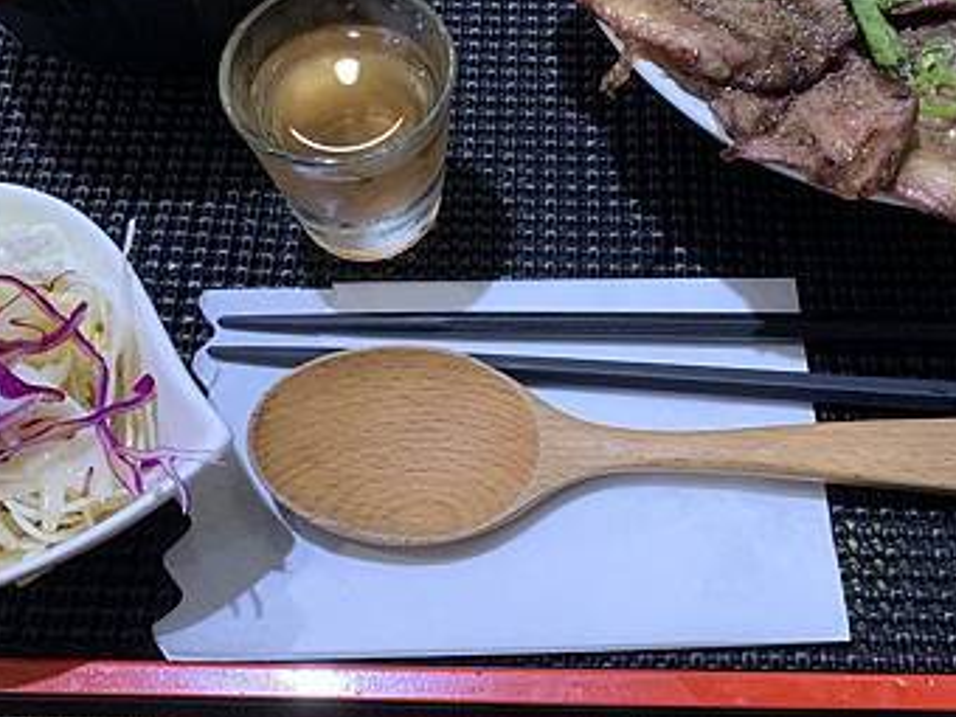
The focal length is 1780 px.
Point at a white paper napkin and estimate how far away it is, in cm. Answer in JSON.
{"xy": [544, 555], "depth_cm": 38.7}
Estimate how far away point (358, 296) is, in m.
0.42
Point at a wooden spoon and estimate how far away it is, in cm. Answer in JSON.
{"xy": [530, 448], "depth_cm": 39.3}
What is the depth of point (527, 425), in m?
0.40
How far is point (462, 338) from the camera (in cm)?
41.6
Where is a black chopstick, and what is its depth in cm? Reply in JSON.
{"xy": [799, 386], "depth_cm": 40.3}
